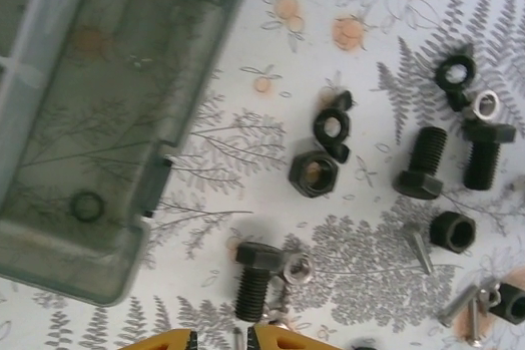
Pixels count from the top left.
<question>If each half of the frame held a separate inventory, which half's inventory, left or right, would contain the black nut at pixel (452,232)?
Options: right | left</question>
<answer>right</answer>
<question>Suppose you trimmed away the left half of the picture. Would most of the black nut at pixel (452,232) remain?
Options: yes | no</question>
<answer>yes</answer>
